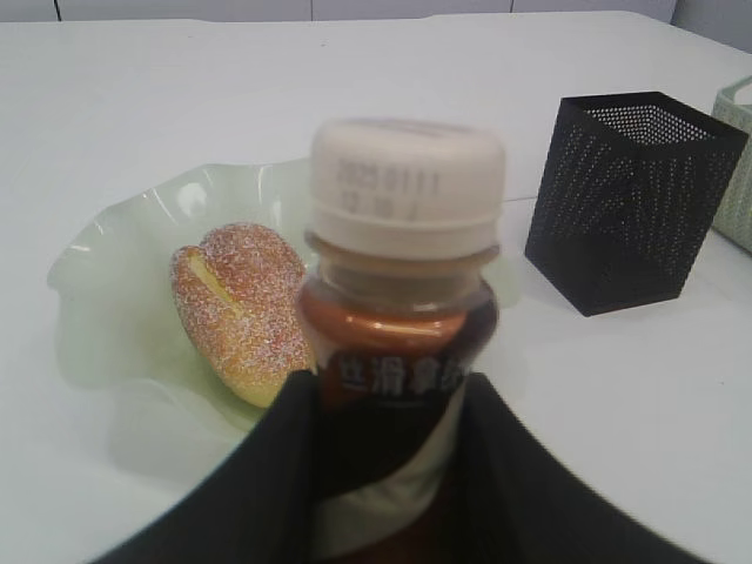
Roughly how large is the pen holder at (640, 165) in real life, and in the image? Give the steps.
Physical span ~ 13.8 cm
Opposite edges: (575, 306), (664, 96)
Span in the image = sqrt((664 - 575)**2 + (306 - 96)**2) = 228 px
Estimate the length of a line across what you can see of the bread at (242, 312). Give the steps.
Physical span ~ 5.9 cm
Opposite edges: (198, 347), (302, 265)
Span in the image = sqrt((302 - 198)**2 + (347 - 265)**2) = 132 px
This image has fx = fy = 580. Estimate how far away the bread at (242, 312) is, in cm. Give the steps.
Depth = focal length * physical span / span in the image = 580 * 5.9 / 132 = 25.9 cm
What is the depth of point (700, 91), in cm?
71.0
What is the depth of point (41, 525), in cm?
22.1
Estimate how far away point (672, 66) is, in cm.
79.0
